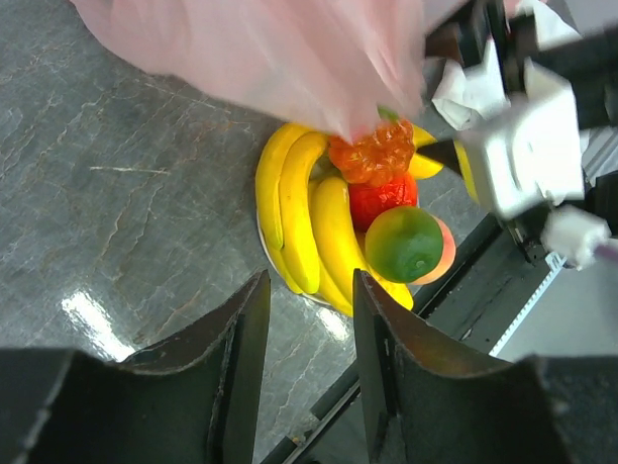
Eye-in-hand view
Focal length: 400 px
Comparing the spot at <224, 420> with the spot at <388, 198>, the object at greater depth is the spot at <388, 198>.
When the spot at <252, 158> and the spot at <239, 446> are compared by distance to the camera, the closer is the spot at <239, 446>.
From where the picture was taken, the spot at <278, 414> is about 0.43 m away.
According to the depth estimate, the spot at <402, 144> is 0.35 m from the camera.
